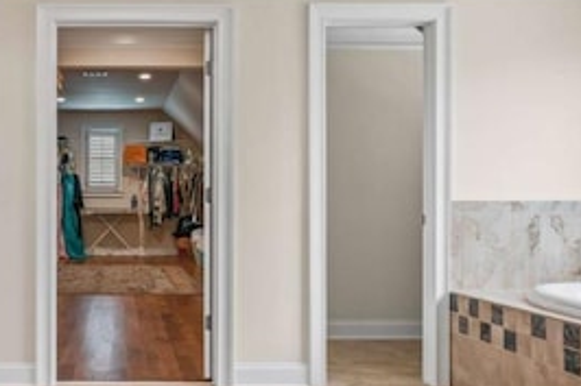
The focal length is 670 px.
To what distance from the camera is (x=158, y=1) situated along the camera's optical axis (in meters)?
3.38

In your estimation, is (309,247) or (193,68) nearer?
(309,247)

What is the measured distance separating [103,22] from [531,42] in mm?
2228

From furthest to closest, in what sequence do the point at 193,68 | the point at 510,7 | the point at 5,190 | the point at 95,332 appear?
the point at 193,68 → the point at 95,332 → the point at 510,7 → the point at 5,190

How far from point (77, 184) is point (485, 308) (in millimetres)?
6904

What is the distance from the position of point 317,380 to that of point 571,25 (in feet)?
7.45

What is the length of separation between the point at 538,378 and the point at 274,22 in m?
2.03

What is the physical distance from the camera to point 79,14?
3.28 meters

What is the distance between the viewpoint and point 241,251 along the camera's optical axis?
3468 millimetres

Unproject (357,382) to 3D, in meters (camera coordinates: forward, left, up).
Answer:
(3.71, -0.32, -1.01)

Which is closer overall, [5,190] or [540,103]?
[5,190]

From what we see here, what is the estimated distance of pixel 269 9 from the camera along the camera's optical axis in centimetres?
352

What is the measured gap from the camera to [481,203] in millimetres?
3783

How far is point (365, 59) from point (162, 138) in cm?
546

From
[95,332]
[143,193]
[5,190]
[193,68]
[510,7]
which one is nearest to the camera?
[5,190]

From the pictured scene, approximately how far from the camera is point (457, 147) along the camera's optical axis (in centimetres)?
375

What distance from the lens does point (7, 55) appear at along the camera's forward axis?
3.21 m

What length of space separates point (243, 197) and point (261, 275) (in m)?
0.42

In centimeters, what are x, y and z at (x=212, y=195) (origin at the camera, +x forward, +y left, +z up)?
(348, 42, -1)

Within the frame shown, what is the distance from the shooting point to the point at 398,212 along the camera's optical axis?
5.07 meters

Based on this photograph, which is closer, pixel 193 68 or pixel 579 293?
pixel 579 293

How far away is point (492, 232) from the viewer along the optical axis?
3793 millimetres

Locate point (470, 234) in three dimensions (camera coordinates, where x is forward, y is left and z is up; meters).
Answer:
(3.77, -0.89, -0.22)
